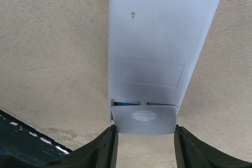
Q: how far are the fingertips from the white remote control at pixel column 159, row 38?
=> 0.076 meters
